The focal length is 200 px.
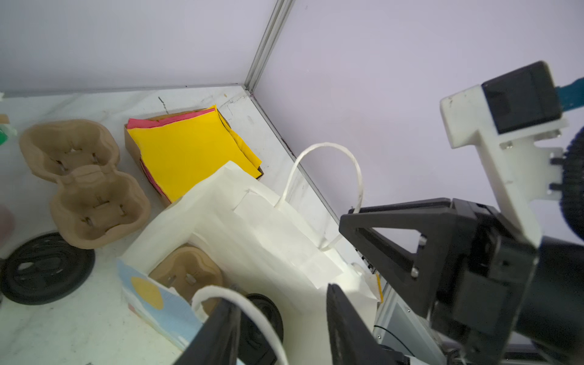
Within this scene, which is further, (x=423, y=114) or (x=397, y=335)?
(x=397, y=335)

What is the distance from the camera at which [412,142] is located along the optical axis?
49.6cm

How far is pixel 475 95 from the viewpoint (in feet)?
0.39

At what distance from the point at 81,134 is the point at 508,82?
21.00 inches

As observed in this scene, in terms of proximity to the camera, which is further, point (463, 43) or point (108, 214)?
point (463, 43)

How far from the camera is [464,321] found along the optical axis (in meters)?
0.11

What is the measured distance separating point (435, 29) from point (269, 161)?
46.0 cm

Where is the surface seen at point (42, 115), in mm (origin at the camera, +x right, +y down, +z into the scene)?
(-443, -108, 372)

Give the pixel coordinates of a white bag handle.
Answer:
[221,290]

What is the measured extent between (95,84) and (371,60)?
637mm

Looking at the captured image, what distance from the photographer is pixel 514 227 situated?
0.11m

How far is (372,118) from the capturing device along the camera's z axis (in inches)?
21.14

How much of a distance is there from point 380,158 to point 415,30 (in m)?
0.27

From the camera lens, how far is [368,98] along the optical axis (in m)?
0.53

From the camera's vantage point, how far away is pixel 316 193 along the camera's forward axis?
26.30 inches

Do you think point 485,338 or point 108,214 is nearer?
point 485,338

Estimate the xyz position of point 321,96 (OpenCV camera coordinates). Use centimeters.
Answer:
(10.5, -23.1, 61.0)

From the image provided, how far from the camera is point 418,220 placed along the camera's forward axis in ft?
0.44
